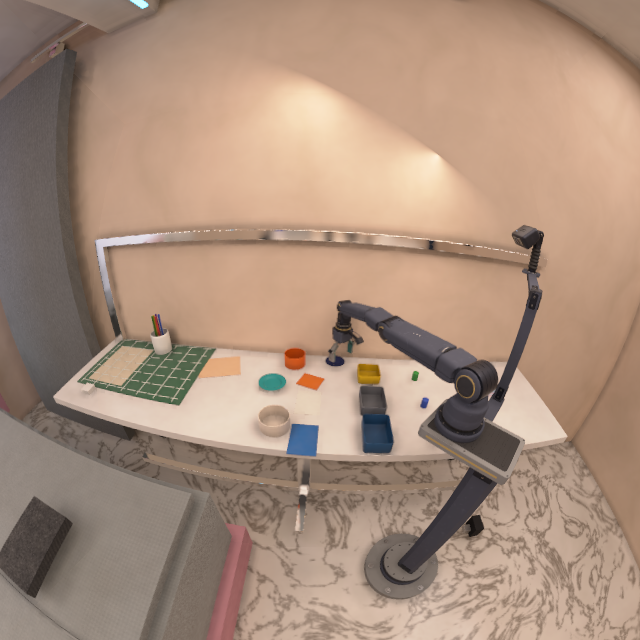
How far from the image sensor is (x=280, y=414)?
3.102 feet

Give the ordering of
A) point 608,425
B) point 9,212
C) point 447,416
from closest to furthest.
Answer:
point 447,416
point 9,212
point 608,425

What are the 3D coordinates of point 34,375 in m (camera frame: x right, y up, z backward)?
(-2.168, -0.421, -1.405)

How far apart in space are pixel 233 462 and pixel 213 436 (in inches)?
35.98

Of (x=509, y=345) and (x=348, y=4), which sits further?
(x=509, y=345)

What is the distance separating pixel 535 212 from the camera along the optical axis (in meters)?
0.946

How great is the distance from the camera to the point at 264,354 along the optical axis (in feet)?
4.255

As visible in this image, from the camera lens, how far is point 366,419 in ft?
2.997

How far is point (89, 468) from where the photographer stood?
2.365 ft

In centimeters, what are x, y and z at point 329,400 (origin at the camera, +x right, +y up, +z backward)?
(3.5, -29.5, -103.5)

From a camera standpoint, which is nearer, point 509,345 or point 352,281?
point 352,281

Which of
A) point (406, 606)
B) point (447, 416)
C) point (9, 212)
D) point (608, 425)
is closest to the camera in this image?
point (447, 416)

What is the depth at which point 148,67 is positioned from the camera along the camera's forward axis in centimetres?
75.0

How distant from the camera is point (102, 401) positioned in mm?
900

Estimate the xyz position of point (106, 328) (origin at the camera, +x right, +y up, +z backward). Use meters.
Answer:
(-1.208, -0.048, -1.330)

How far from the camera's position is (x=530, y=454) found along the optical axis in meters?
1.545

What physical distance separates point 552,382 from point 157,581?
2.046 metres

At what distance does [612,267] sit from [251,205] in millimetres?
1873

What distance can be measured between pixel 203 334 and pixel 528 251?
154.3cm

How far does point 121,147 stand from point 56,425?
2114 mm

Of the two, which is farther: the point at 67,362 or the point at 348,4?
the point at 67,362

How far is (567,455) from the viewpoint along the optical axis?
1.455m

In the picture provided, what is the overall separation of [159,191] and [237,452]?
153.4 centimetres
